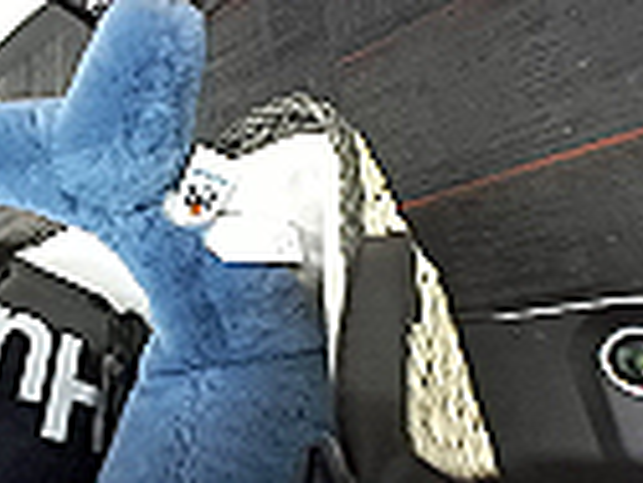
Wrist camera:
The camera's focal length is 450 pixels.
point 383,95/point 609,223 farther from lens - Point 383,95.
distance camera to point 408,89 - 0.80 m.
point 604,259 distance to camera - 0.66 m.
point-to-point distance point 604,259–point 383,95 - 0.43 m.
